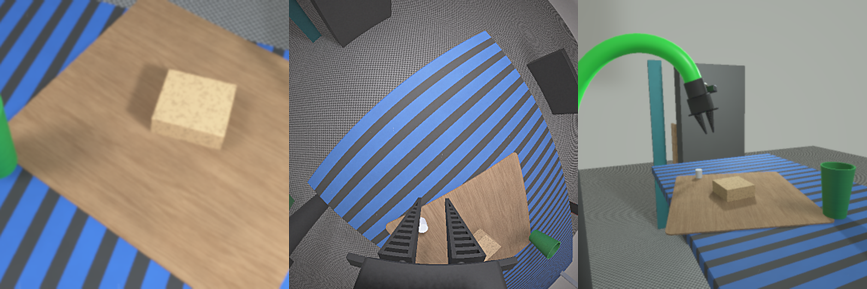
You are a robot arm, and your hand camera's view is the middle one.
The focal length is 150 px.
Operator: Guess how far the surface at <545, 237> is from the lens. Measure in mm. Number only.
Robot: 330
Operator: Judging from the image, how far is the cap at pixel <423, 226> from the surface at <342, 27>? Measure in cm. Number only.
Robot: 138.0
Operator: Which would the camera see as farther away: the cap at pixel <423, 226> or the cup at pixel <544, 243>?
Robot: cup
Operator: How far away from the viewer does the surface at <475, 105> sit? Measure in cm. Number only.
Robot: 30.3
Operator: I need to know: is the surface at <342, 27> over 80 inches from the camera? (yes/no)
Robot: No
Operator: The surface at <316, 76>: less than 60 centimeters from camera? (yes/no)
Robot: No
